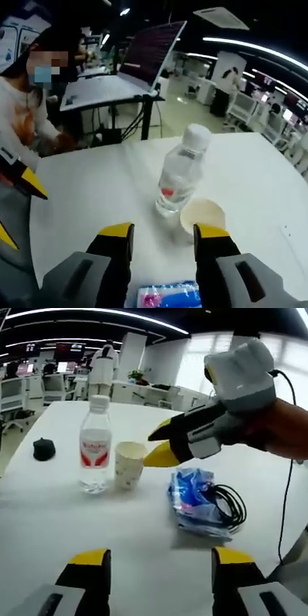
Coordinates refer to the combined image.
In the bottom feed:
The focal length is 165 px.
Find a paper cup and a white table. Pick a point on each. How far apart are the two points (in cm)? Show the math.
Paper cup: pixel (128, 464), depth ≈ 28.8 cm
White table: pixel (62, 526), depth ≈ 22.1 cm
Offset in the image plane ≈ 14.2 cm
Depth offset = 28.8 - 22.1 = 6.7 cm
Total distance = √(offset in the image plane² + depth offset²) = √(14.2² + 6.7²) = 15.7 cm
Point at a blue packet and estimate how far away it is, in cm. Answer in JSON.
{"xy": [193, 499], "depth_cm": 31.7}
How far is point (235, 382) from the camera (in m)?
0.128
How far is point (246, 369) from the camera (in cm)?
11.6
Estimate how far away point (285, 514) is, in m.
0.411
